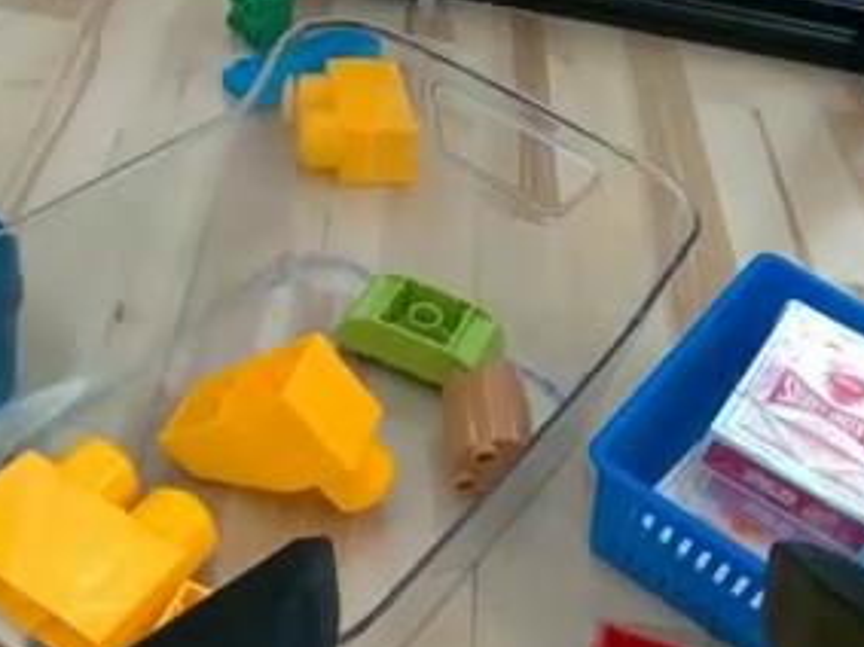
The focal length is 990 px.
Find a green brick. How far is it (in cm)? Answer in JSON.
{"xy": [422, 331], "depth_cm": 39.0}
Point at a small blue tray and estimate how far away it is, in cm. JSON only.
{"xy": [654, 541], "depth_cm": 33.5}
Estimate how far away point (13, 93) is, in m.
0.482
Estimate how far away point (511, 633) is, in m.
0.336
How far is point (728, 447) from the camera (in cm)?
33.6
